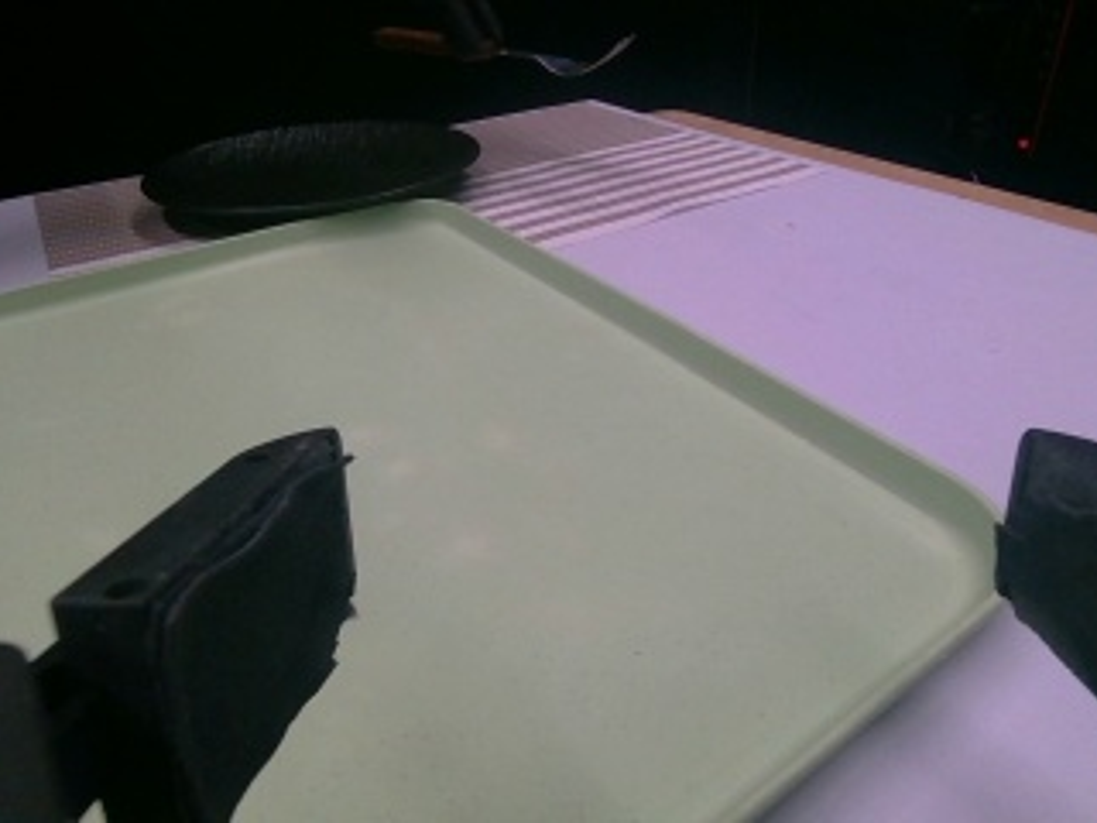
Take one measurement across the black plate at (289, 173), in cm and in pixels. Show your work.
True span ≈ 20.3 cm
Edge pixels: (150, 197), (471, 140)
Span in pixels = √((471 - 150)² + (197 - 140)²) = 326 px
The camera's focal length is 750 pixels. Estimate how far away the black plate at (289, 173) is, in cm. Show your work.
Depth = focal length × true span / span in pixels = 750 × 20.3 / 326 = 46.7 cm
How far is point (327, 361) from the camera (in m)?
0.299
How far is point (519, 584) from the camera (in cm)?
19.7
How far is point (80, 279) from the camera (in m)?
0.352
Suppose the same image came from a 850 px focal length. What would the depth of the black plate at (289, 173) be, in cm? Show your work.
Depth = focal length × true span / span in pixels = 850 × 20.3 / 326 = 52.9 cm
